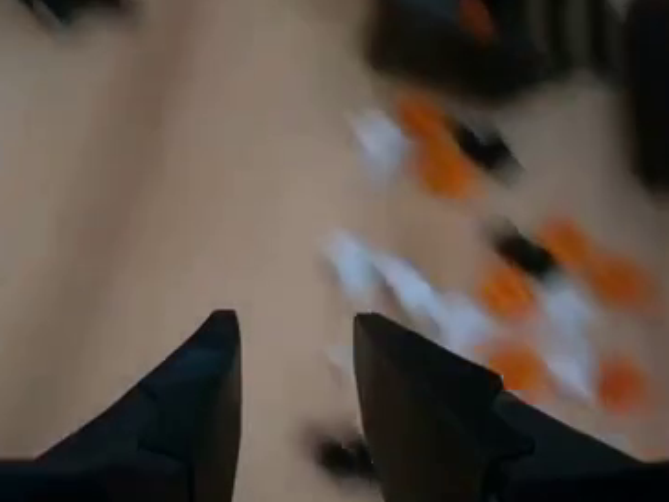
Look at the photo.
In this image, the depth of the spot at (131, 405) is roughly 68 millimeters.
The camera depth at the spot at (416, 479) is 82 millimeters.
The additional distance from the camera to the spot at (598, 179), beyond the spot at (296, 203), is 65 millimeters.
Measured from the camera, the closer of the spot at (173, 247) and the spot at (87, 440) is the spot at (87, 440).
The camera sees the spot at (419, 444) at a depth of 80 millimeters.
The distance of the spot at (87, 440) from the spot at (598, 179) is about 312 millimeters.
